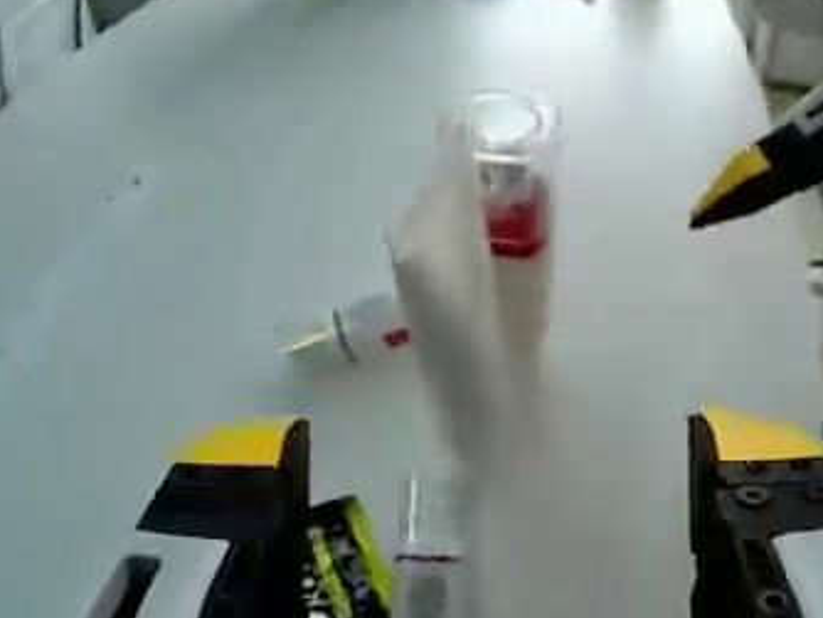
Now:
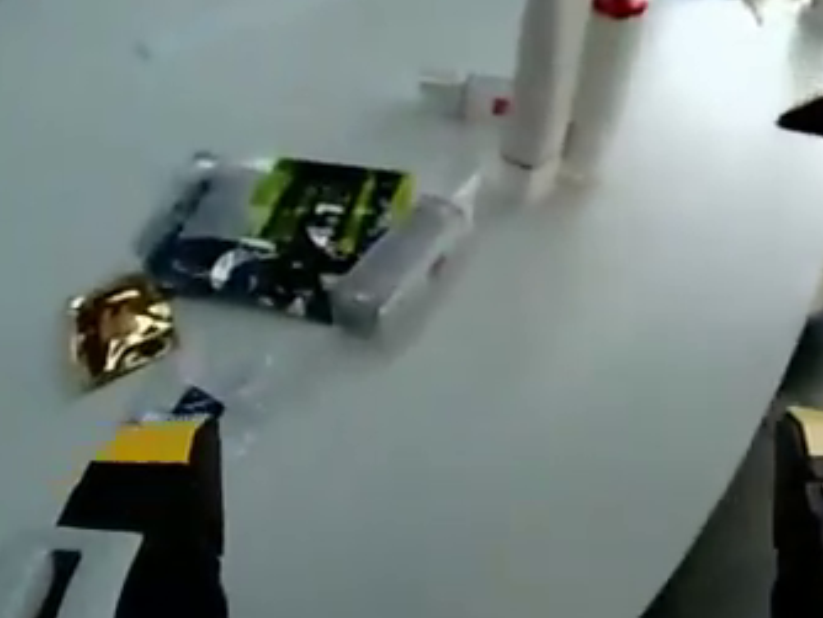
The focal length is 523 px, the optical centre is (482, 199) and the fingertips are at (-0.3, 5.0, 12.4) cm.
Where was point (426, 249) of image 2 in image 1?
out of view
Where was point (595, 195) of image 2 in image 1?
[553, 404]
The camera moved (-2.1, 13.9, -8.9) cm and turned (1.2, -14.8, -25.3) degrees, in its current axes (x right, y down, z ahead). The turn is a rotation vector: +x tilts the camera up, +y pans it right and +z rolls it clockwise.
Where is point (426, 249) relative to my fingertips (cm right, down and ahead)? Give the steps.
Same point in image 1: out of view, so can't triangulate
Depth by eye ≈ 25.4 cm
Right of the camera = (x - centre x) * depth / focal length = (426 - 482) * 25.4 / 523 = -2.7 cm
Down from the camera = (y - centre y) * depth / focal length = (249 - 199) * 25.4 / 523 = 2.4 cm
Offset = (right, down, depth) - fingertips = (-2.7, 2.4, 25.4) - (-0.3, 5.0, 12.4) = (-2.4, -2.6, 13.0) cm
Between the fingers? no
